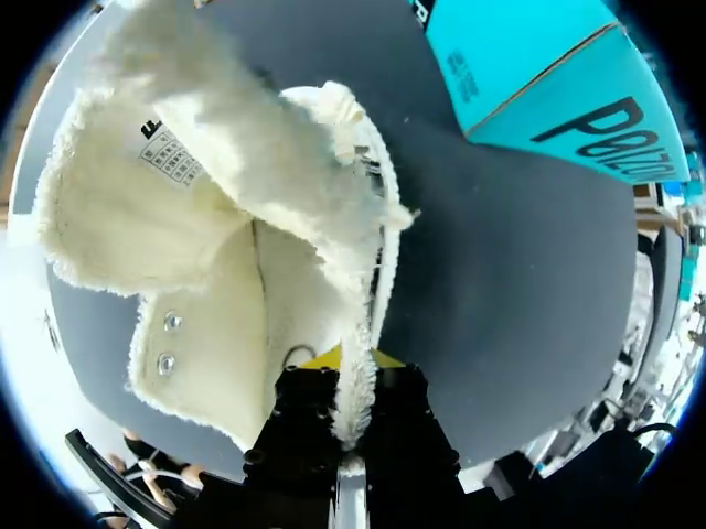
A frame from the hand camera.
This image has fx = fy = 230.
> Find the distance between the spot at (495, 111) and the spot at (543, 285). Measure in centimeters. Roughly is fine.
About 15 cm
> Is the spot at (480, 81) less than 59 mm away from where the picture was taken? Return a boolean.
False
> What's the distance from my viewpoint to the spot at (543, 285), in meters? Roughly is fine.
About 0.16 m
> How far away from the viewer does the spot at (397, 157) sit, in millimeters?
About 149 mm
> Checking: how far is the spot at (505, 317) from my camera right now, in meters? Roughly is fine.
About 0.16 m
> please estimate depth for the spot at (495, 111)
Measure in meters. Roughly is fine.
About 0.10 m
